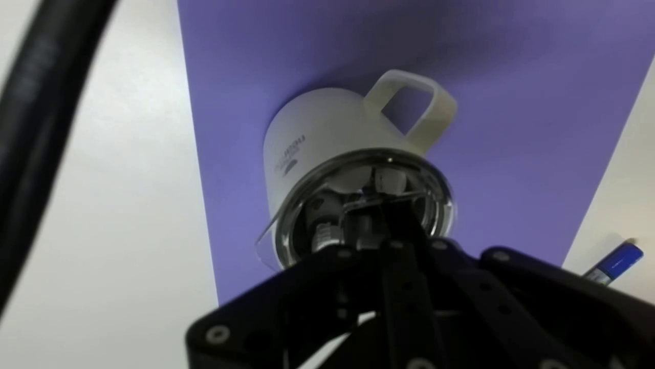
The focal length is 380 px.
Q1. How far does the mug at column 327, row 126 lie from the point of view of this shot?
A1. Close to 0.177 meters.

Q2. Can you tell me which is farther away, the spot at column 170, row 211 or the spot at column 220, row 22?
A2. The spot at column 170, row 211 is the farther one.

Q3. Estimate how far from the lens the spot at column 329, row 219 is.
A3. Its depth is about 0.185 meters.

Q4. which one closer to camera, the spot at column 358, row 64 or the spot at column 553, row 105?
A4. Should be the spot at column 358, row 64.

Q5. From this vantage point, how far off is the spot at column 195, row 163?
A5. 0.241 meters from the camera.

